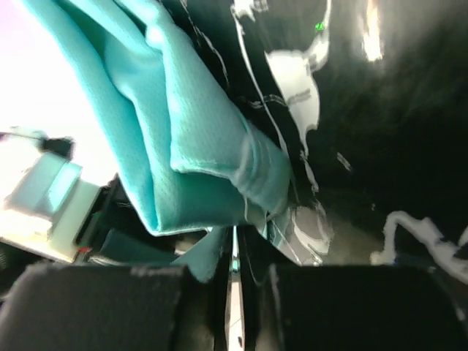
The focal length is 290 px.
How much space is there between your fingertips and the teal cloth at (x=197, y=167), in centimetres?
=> 8
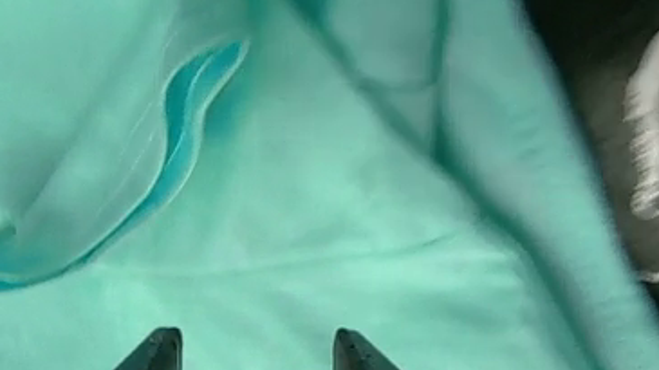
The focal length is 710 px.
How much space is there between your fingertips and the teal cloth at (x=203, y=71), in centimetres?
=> 7
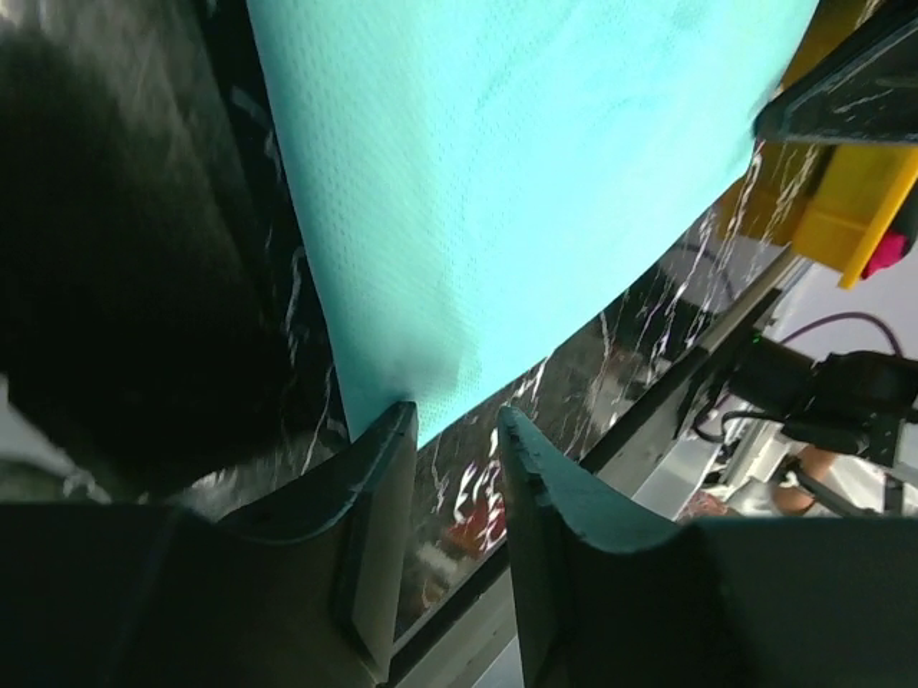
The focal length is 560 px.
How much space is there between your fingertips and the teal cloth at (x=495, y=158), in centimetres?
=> 7
